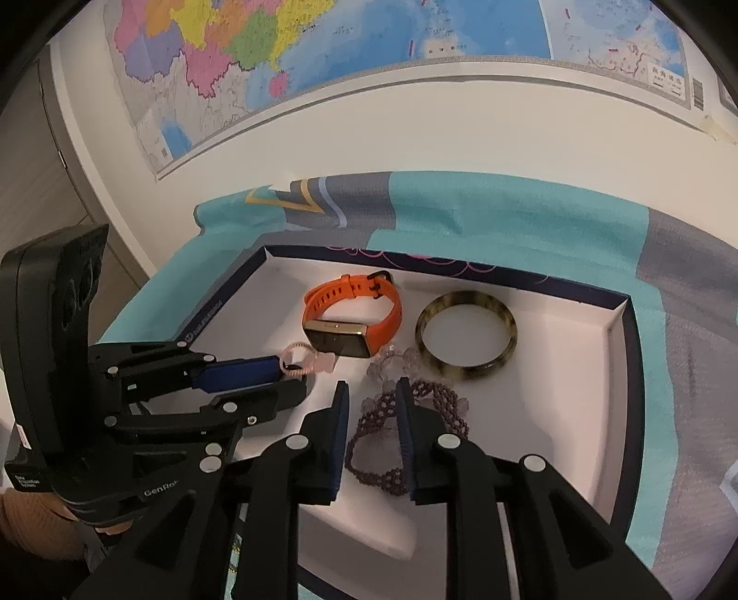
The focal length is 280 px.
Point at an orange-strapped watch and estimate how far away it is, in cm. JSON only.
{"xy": [357, 340], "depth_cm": 16.0}
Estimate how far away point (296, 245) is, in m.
0.232
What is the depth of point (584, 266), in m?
0.171
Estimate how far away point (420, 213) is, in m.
0.261
